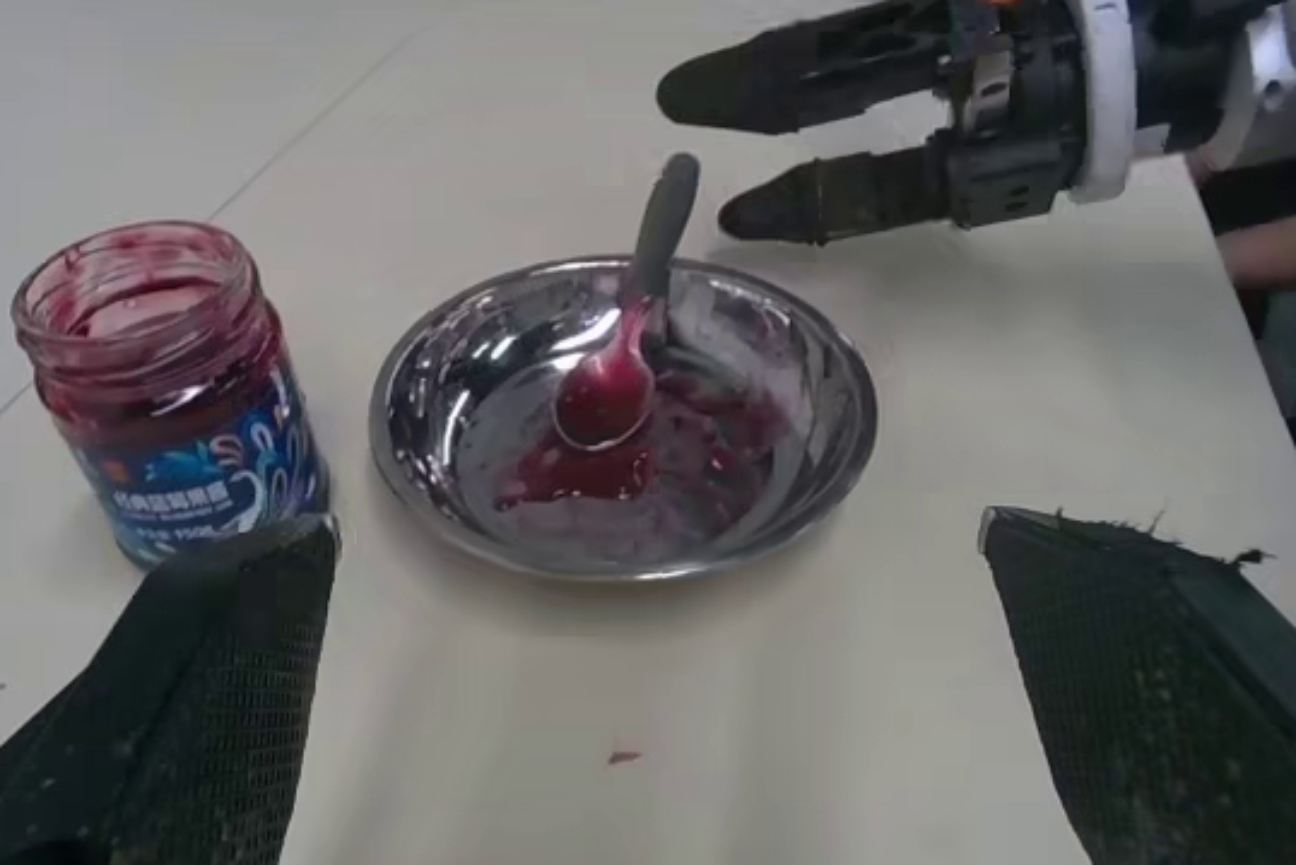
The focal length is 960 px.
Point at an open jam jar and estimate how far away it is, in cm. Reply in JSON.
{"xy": [177, 391], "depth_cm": 20.1}
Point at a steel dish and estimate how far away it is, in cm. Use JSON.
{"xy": [654, 528], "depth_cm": 24.8}
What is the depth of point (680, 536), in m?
0.24
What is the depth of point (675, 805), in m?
0.20
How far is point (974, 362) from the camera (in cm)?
29.8
